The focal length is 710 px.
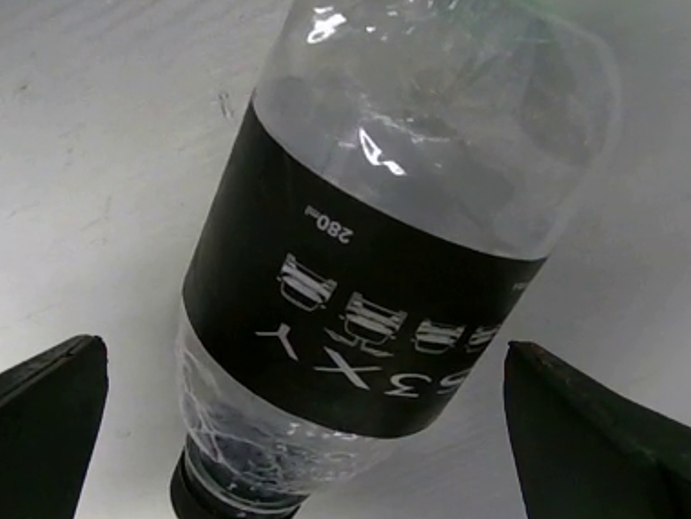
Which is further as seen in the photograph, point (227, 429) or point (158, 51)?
point (158, 51)

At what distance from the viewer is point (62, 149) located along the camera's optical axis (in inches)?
6.77

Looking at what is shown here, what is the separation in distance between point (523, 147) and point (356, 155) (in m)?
0.028

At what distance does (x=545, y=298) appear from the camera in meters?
0.181

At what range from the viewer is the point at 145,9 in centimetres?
16.0

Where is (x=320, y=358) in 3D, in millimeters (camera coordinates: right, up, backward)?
(-4, -17, -121)

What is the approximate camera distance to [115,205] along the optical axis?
0.579ft

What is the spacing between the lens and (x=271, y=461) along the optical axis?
0.460 ft

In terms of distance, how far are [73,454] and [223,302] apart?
42 mm

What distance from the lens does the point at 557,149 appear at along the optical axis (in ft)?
0.394

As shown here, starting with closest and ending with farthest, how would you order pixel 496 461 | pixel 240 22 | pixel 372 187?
pixel 372 187, pixel 240 22, pixel 496 461

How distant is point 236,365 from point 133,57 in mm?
81

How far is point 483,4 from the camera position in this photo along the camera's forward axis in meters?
0.119

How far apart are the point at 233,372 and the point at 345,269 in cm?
3.2

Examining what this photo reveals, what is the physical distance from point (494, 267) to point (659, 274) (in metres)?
0.083

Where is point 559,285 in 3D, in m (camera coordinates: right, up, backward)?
(0.053, -0.007, -0.179)

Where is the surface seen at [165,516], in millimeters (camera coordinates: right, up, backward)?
(-54, -77, -211)

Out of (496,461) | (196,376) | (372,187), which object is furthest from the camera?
(496,461)

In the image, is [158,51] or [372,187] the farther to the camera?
[158,51]

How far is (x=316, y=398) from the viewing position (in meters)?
0.124

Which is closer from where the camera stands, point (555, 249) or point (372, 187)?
point (372, 187)

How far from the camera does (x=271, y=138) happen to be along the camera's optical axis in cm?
11.5
